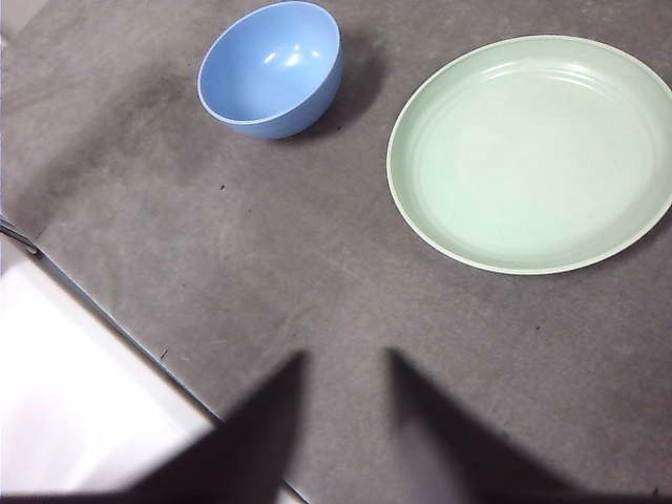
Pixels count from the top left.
Q: Which one is more in the foreground, the bowl near (271, 68) or the plate near (532, 152)?
A: the plate
Q: Find the distance between the spot at (90, 237) and the camera. Use millimeters.
A: 467 mm
Q: Work out how far the bowl near (271, 68) is from the spot at (324, 301). Use millimeters.
A: 248 mm
Q: What's the camera's distance to the spot at (78, 230)? Use millimeters.
A: 477 mm
Q: From where this photo was taken, how far away is the spot at (243, 419)? Use millimeters.
A: 87 mm
Q: Which one's nearer, the spot at (630, 483) or the spot at (323, 47)?
A: the spot at (630, 483)
Q: please estimate depth for the spot at (324, 301)
Use millimeters.
A: 363 mm
Q: In this image, is the spot at (279, 481) over 200 mm away from the camera?
A: nope
